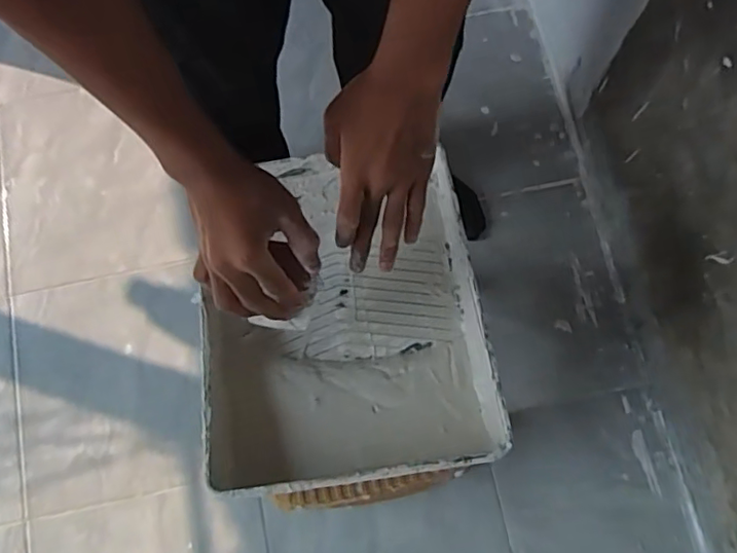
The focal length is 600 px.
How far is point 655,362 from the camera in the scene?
1.02 metres

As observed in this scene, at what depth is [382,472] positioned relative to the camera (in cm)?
51.8

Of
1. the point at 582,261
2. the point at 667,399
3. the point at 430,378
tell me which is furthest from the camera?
the point at 582,261

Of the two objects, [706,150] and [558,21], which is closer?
[706,150]

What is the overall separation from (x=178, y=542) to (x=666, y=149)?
979 millimetres

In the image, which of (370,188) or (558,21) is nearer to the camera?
(370,188)

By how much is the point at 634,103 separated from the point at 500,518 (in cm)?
70.0

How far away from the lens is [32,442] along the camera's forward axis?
103.8 cm

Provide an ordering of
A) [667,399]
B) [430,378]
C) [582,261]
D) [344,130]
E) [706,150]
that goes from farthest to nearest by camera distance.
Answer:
1. [582,261]
2. [667,399]
3. [706,150]
4. [430,378]
5. [344,130]

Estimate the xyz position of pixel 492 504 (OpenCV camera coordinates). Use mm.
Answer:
(210, 384, 1006)

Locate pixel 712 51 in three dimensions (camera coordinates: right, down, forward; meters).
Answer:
(0.412, -0.268, 0.706)

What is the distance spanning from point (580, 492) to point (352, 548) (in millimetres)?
396

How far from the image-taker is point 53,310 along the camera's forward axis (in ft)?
3.56

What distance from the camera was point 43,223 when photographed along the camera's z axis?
1.14 meters

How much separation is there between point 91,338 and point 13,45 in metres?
0.63

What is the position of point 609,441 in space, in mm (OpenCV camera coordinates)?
(417, 286, 1027)

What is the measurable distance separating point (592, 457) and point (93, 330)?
897 millimetres

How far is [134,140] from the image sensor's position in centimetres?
117.6

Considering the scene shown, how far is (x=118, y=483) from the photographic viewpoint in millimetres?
1016

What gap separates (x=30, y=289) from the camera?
1096mm

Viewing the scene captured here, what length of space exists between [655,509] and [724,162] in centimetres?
58.9

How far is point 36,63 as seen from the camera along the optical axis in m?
1.22

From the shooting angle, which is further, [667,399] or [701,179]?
[667,399]
